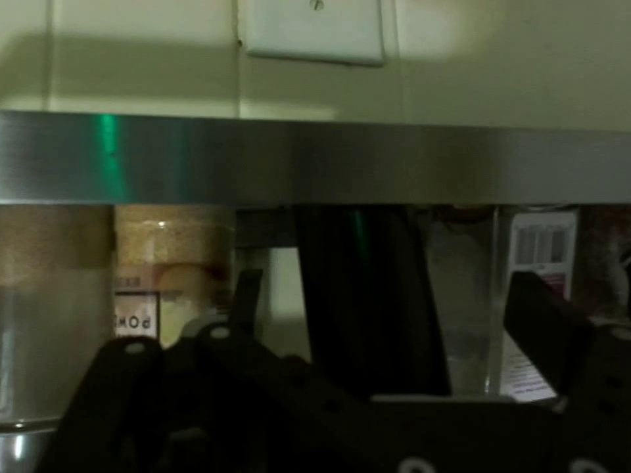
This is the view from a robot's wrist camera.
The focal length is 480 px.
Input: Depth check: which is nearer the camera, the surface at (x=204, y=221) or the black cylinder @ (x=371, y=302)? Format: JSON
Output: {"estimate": "black cylinder @ (x=371, y=302)"}
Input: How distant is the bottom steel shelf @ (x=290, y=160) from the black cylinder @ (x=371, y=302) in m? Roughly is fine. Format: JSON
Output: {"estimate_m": 0.05}
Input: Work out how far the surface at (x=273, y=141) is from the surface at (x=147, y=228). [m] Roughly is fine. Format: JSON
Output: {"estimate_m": 0.06}
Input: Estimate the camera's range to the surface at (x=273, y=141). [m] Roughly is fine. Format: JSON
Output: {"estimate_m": 0.13}
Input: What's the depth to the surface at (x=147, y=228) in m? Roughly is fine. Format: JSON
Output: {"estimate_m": 0.16}
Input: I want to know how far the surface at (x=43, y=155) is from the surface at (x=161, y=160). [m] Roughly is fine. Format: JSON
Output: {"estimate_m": 0.03}
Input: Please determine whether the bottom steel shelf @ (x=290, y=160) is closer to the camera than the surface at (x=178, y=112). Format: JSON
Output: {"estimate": true}
